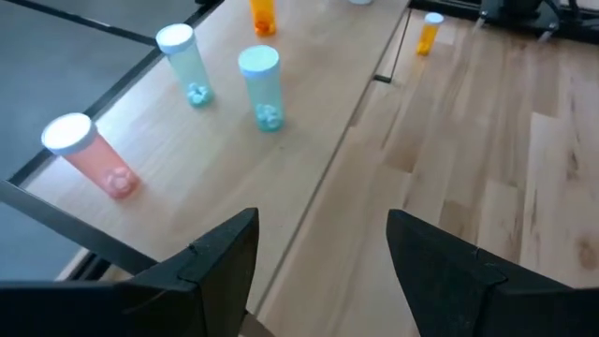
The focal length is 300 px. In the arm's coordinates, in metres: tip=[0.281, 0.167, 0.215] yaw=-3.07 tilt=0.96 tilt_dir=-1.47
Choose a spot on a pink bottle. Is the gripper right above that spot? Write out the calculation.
Pink bottle: pixel (89, 154)
Where the gripper would land: (323, 323)
Offset right in the picture ≈ -0.133 m
Offset up in the picture ≈ 0.059 m
Picture right, in the arm's axes = (cos(yaw), sin(yaw)) = (cos(-3.07), sin(-3.07)) = (-0.997, -0.072)
Picture up, in the arm's axes = (-sin(yaw), cos(yaw)) = (0.072, -0.997)
Move = offset right · picture right + offset up · picture up = -0.133 · (-0.997, -0.072) + 0.059 · (0.072, -0.997) = (0.137, -0.049) m
New position = tip + move = (0.281, 0.167) + (0.137, -0.049) = (0.418, 0.118) m
Length of the move = √(0.137² + (-0.049)²) = 0.145 m
Lined up (within 0.02 m)? 0.145 ≥ 0.02, so no
